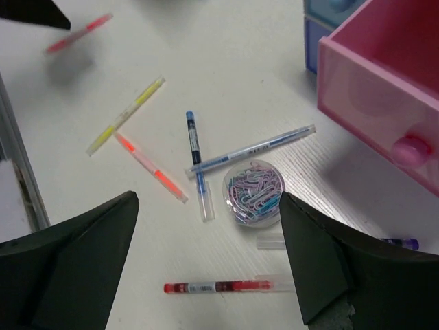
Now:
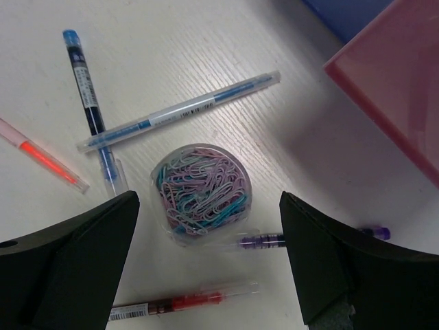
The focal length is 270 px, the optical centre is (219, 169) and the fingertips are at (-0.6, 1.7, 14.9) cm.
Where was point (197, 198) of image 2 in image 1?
[251, 195]
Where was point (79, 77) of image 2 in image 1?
[191, 134]
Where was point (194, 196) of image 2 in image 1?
[249, 194]
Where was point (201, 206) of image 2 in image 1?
[253, 199]
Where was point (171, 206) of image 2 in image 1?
[235, 201]
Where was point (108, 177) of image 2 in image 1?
[199, 191]
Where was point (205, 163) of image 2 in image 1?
[257, 173]
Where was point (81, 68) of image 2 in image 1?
[193, 130]
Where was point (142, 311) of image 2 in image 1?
[211, 286]
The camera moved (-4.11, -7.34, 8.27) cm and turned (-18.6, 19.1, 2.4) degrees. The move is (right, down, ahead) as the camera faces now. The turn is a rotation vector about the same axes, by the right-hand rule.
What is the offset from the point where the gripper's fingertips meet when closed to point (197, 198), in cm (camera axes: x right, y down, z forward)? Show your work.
Match in image 1: (251, 195)
Lens distortion: small
Without the rotation = (251, 195) rotated by (18.6, -19.1, -2.4) degrees = (158, 106)
Parallax in y = 106 - 198 = -92 px
Pixels from centre = 106 - 169 = -63 px
Depth = (focal length · move down - pixels from centre · move ahead) / parallax = (270 · (-7.34) - (-63) · 8.27) / (-92) = (-1981.8 - (-521.01)) / (-92) = -1460.79 / (-92) = 15.9 cm
Right of the camera = (x - centre x) · depth / focal length = (197 - 219) · 15.9 / 270 = -1.3 cm
Down from the camera = (y - centre y) · depth / focal length = (198 - 169) · 15.9 / 270 = 1.7 cm
From the fingertips = (right, down, depth) - fingertips = (-1.3, 1.7, 15.9) - (-0.6, 1.7, 14.9) = (-0.7, 0.0, 1.0) cm
Is that point where the fingertips would close? maybe
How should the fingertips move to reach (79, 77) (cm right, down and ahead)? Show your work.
Match in image 1: (191, 134)
Lens distortion: small
Without the rotation = (191, 134) rotated by (18.6, -19.1, -2.4) degrees = (79, 31)
Parallax in y = 31 - 77 = -46 px
Pixels from centre = 31 - 169 = -138 px
Depth = (focal length · move down - pixels from centre · move ahead) / parallax = (270 · (-7.34) - (-138) · 8.27) / (-46) = (-1981.8 - (-1141.26)) / (-46) = -840.54 / (-46) = 18.3 cm
Right of the camera ≈ -9.7 cm
Down from the camera ≈ -6.3 cm
From the fingertips = (right, down, depth) - fingertips = (-9.7, -6.3, 18.3) - (-0.6, 1.7, 14.9) = (-9.1, -8.0, 3.4) cm
Is that point where the fingertips would close? no
